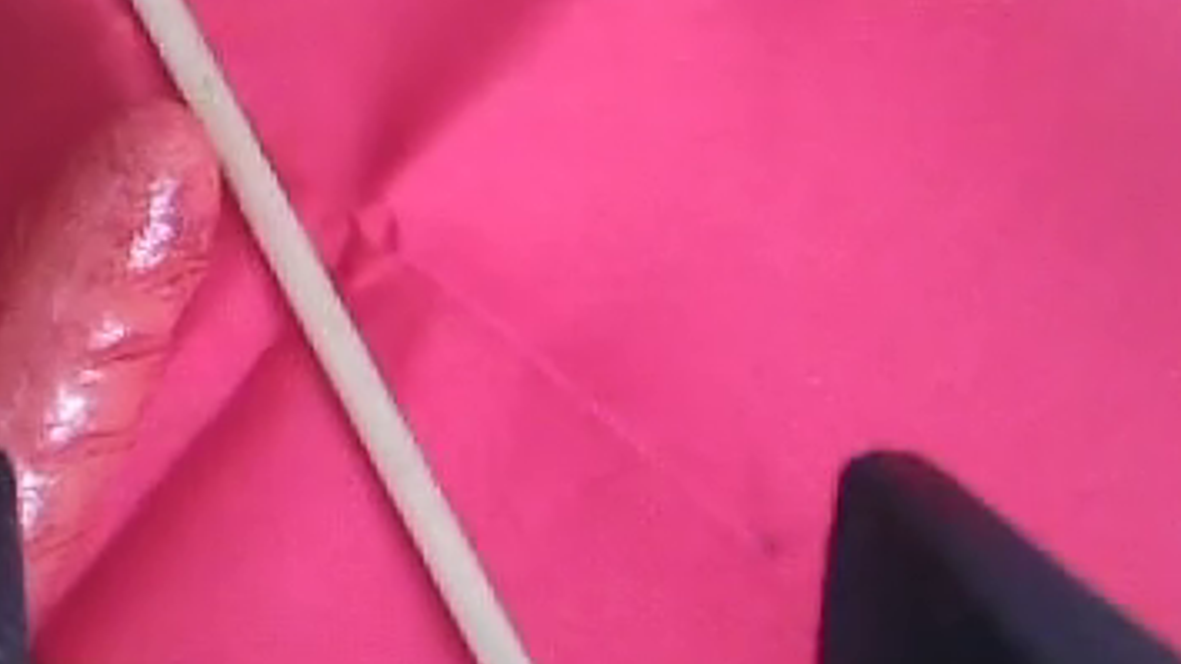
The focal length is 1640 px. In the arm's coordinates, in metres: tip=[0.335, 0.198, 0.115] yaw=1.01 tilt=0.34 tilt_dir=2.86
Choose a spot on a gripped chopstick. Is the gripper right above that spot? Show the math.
Gripped chopstick: at (381, 428)
Going straight down, the gripper lands at: (492, 308)
Gap right in the picture ≈ -0.016 m
Gap up in the picture ≈ -0.017 m
Picture right, in the arm's axes = (cos(yaw), sin(yaw)) = (cos(1.01), sin(1.01)) = (0.532, 0.847)
Picture up, in the arm's axes = (-sin(yaw), cos(yaw)) = (-0.847, 0.532)
Move = gap right * picture right + gap up * picture up = -0.016 * (0.532, 0.847) + (-0.017) * (-0.847, 0.532) = (0.006, -0.023) m
Target = tip + move = (0.335, 0.198) + (0.006, -0.023) = (0.341, 0.175) m
Distance to move = sqrt(0.006^2 + (-0.023)^2) = 0.024 m
Lined up (within 0.02 m)? 0.024 >= 0.02, so no
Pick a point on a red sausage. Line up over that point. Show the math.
Red sausage: at (65, 342)
Going straight down, the gripper lands at: (492, 308)
Gap right in the picture ≈ -0.058 m
Gap up in the picture ≈ -0.002 m
Picture right, in the arm's axes = (cos(yaw), sin(yaw)) = (cos(1.01), sin(1.01)) = (0.532, 0.847)
Picture up, in the arm's axes = (-sin(yaw), cos(yaw)) = (-0.847, 0.532)
Move = gap right * picture right + gap up * picture up = -0.058 * (0.532, 0.847) + (-0.002) * (-0.847, 0.532) = (-0.029, -0.050) m
Target = tip + move = (0.335, 0.198) + (-0.029, -0.050) = (0.306, 0.148) m
Distance to move = sqrt((-0.029)^2 + (-0.050)^2) = 0.058 m
Lined up before moving (within 0.02 m)? 0.058 >= 0.02, so no
